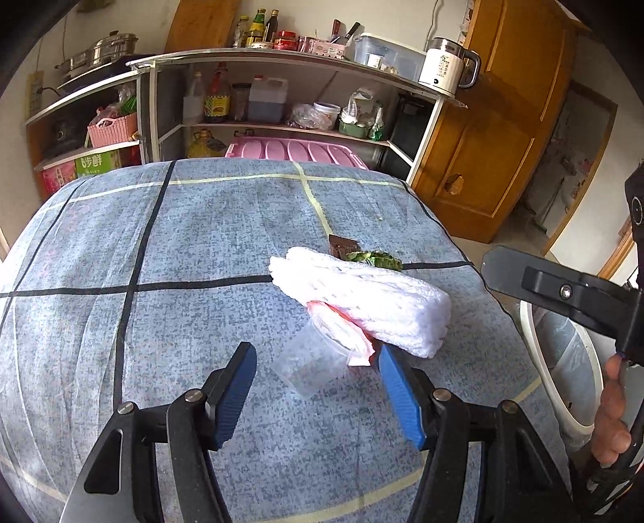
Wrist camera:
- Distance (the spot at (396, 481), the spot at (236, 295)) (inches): 6.0
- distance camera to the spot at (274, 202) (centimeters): 24.5
